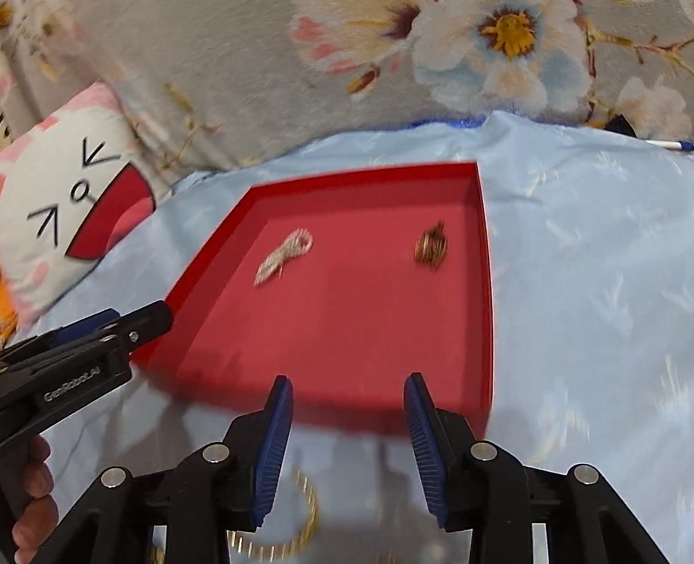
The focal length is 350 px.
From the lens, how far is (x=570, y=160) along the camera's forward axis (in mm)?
297

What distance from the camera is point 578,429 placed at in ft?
0.505

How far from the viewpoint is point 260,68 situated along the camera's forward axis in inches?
16.03

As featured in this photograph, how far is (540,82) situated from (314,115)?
0.310 meters

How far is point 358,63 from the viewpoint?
383 mm

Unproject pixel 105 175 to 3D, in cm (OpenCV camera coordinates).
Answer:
(-39.0, -17.9, 45.6)

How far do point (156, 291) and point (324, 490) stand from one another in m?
0.302

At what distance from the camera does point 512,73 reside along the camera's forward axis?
0.337 metres

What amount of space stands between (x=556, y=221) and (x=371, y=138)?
0.891ft

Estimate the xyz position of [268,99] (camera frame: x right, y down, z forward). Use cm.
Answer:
(-11.2, -26.3, 45.1)

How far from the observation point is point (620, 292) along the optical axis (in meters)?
0.207

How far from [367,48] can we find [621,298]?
380 millimetres

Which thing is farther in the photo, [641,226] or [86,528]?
[641,226]

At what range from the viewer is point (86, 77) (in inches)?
18.49

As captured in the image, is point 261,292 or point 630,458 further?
point 261,292

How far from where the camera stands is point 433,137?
0.391 meters

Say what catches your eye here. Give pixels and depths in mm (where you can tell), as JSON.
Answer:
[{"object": "pale blue bedspread", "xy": [631, 315], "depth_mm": 192}, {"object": "silvery pink bracelet", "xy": [286, 255]}, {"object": "cat-face cushion", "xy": [62, 213], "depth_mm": 413}, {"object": "red tray", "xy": [486, 281]}, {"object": "grey floral blanket", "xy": [289, 59], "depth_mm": 393}]
